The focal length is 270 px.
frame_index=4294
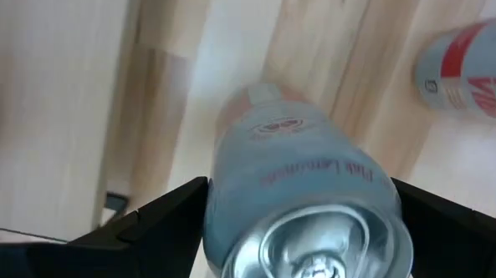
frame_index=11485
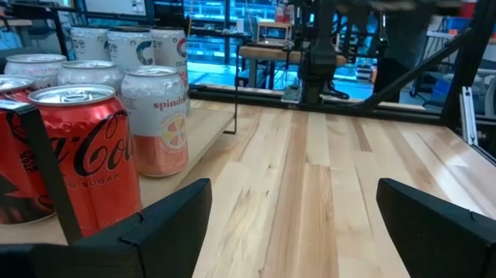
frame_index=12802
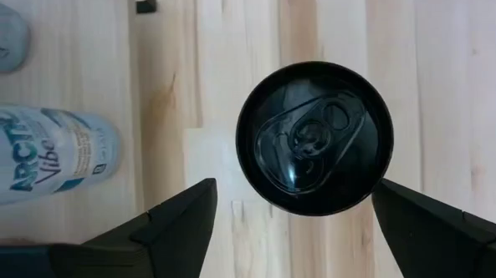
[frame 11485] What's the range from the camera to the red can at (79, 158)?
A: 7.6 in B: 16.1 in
A: 7.6 in
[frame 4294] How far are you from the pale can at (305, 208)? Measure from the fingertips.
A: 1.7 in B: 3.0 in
A: 1.7 in
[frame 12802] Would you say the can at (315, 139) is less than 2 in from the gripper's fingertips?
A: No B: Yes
B: Yes
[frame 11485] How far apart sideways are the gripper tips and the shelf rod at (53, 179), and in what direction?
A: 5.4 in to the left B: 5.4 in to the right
A: 5.4 in to the left
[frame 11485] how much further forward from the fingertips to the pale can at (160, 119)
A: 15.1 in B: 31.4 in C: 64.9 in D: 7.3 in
D: 7.3 in
